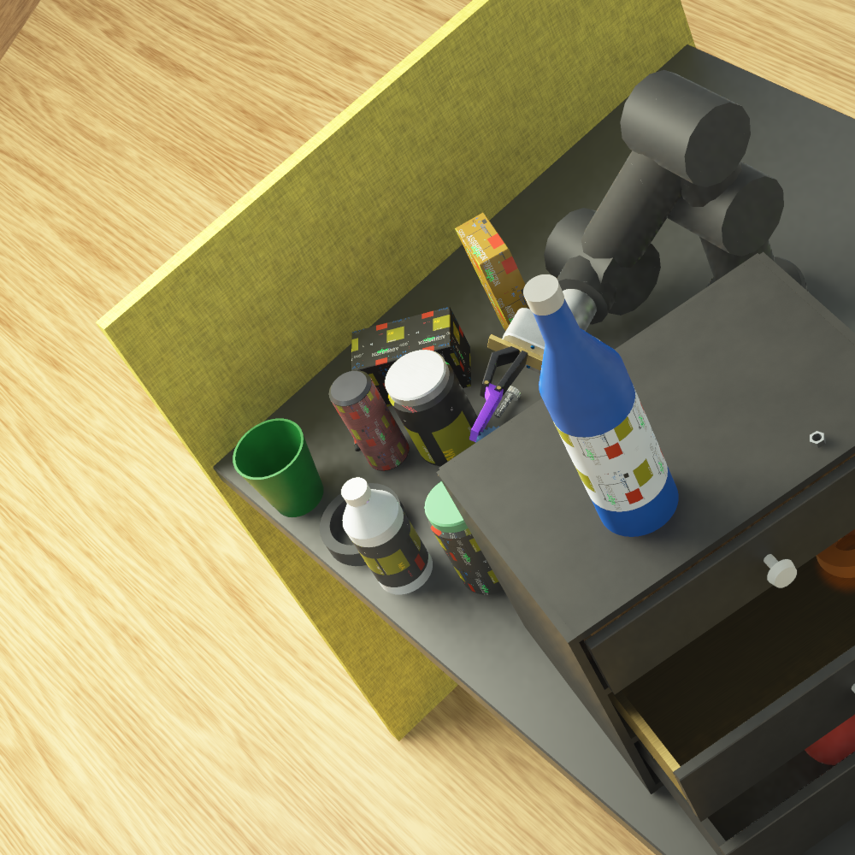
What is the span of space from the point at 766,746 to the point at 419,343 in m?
0.765

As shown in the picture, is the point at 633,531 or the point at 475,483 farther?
the point at 475,483

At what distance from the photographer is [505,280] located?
2244 millimetres

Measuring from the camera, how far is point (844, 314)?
221.8cm

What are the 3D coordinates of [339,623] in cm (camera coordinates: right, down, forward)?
(-12.3, 27.5, 270.7)

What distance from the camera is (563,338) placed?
159.5cm

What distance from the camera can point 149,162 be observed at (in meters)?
4.047

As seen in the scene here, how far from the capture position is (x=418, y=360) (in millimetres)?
2227

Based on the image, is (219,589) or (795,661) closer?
(795,661)

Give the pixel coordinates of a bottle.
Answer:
(385,538)

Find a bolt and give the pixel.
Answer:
[510,397]

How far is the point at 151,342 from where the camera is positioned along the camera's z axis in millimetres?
2275

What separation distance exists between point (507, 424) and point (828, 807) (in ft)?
1.557

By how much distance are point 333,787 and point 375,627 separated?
301 millimetres

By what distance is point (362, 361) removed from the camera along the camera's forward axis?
2.335 m

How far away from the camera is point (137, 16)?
14.480ft

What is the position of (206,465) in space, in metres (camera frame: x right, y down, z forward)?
(-0.277, 0.048, 2.417)

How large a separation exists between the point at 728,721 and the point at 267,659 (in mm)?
1393

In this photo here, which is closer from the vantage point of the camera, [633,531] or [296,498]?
[633,531]
